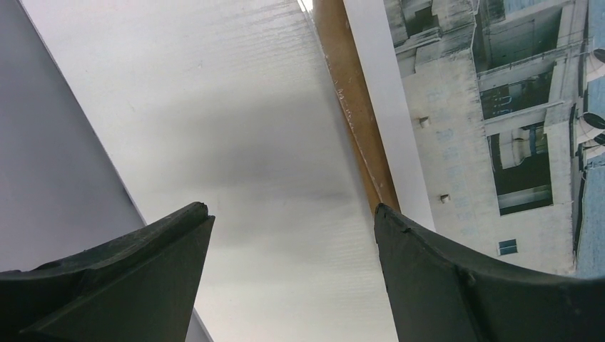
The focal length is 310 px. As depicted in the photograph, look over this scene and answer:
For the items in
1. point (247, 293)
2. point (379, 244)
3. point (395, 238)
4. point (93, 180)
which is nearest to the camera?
point (395, 238)

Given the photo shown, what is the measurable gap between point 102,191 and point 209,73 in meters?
0.107

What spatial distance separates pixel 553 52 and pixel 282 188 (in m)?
0.132

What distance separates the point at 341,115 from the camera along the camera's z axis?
0.144 metres

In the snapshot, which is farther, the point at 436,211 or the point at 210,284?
the point at 210,284

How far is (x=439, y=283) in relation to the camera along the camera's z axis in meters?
0.078

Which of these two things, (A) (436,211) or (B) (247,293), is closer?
(A) (436,211)

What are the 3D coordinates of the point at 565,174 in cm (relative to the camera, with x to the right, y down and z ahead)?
(12.3, 0.0, 14.1)

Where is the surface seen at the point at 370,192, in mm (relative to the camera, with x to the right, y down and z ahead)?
(36, 9, 161)

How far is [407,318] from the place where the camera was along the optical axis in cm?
10.2

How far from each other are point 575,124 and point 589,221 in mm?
54

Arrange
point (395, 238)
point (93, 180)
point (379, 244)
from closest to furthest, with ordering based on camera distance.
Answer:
point (395, 238), point (379, 244), point (93, 180)

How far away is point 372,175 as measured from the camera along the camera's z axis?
15.6 cm

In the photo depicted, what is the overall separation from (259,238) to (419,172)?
99 mm

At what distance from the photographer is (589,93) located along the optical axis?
0.409 feet

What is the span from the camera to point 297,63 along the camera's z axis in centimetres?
13.6

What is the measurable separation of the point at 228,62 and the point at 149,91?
0.045 metres

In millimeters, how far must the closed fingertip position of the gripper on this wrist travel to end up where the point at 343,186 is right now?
32

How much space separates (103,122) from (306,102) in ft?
0.365

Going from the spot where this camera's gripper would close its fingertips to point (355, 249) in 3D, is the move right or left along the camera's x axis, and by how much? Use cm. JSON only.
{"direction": "right", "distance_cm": 3.7}

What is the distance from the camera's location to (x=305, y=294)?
20.4 cm

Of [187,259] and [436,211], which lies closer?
[187,259]

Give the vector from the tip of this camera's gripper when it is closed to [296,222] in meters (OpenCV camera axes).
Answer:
(0.003, 0.010, 0.028)

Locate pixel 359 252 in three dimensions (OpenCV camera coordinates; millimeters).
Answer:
(34, 45, 180)

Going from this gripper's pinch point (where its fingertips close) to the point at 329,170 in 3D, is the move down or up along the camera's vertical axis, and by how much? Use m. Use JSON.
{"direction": "up", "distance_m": 0.019}

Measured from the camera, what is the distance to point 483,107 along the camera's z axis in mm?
133

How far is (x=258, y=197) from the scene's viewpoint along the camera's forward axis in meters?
0.173
